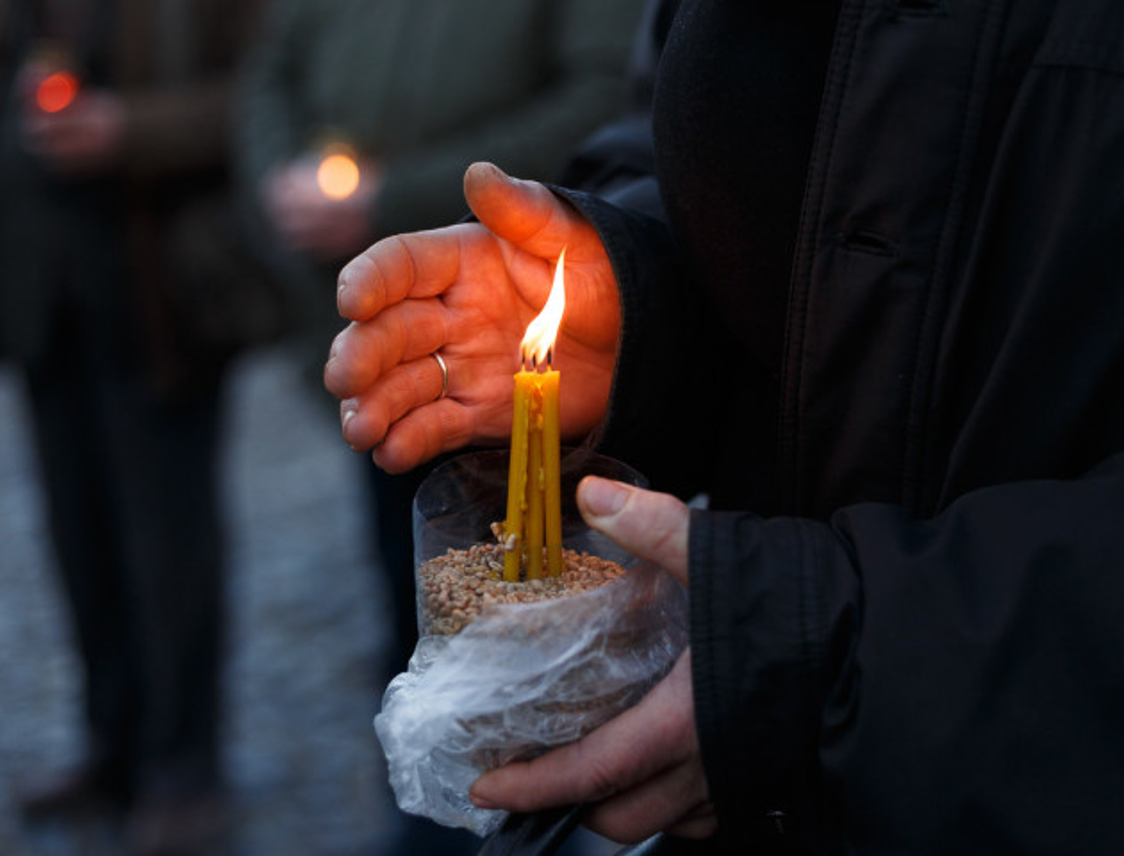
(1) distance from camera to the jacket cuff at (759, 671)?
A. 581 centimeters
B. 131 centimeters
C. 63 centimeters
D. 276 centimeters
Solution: C
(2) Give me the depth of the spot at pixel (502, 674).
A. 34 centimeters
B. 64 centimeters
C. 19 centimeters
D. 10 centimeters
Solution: B
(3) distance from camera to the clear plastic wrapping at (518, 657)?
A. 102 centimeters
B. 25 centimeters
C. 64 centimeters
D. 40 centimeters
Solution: C
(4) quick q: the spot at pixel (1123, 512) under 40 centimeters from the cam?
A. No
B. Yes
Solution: A
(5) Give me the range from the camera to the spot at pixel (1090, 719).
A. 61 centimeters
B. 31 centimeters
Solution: A
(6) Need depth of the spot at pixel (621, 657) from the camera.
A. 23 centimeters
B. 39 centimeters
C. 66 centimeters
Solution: C
